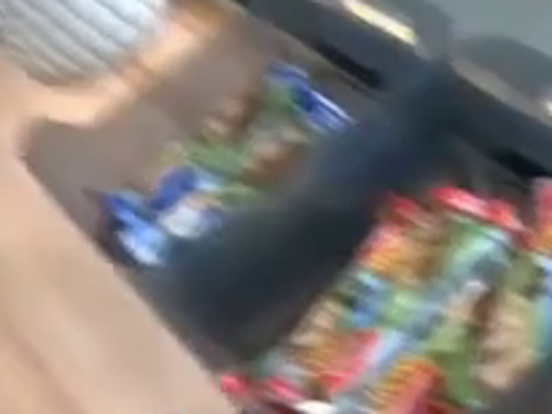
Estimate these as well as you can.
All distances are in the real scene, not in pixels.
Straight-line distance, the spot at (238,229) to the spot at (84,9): 9 inches.
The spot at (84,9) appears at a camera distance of 22 inches.
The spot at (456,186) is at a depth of 18 inches.
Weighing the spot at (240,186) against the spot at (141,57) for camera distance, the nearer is the spot at (240,186).
